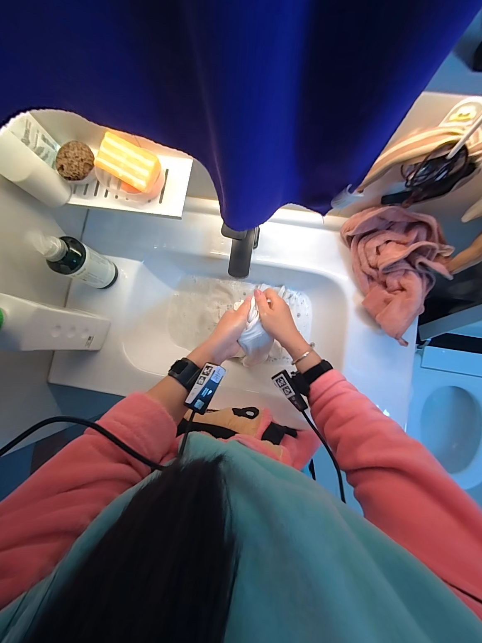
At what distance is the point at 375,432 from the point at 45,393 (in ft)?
2.159

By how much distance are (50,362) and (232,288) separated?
1.505 feet

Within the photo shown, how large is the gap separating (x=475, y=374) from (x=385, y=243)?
850 mm

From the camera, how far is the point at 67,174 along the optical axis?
1.367ft

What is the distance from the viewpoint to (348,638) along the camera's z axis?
5.24 inches

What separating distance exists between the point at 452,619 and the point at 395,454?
0.166 m

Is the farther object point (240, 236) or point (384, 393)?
point (384, 393)

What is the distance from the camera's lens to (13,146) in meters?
0.378

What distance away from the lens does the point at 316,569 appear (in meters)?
0.159

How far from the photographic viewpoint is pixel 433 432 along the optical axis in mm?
1032

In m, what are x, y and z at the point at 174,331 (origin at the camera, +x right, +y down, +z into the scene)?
(-0.177, 0.027, 0.638)

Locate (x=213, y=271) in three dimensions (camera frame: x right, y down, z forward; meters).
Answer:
(-0.078, -0.139, 0.664)

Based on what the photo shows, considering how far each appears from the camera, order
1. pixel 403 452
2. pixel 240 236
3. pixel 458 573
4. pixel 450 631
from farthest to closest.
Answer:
1. pixel 240 236
2. pixel 403 452
3. pixel 458 573
4. pixel 450 631

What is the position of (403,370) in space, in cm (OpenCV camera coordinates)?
(35.2, 10.6, 51.8)

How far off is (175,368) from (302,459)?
0.868 feet

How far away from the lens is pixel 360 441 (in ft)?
1.063

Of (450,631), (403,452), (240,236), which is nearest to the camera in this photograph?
(450,631)

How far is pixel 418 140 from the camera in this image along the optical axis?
316mm

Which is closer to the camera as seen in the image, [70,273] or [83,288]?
[70,273]

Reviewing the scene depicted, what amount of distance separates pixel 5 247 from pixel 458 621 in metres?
0.684

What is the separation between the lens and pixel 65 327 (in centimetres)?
43.0

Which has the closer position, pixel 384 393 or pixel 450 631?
pixel 450 631

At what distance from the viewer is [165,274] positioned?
63.0 cm
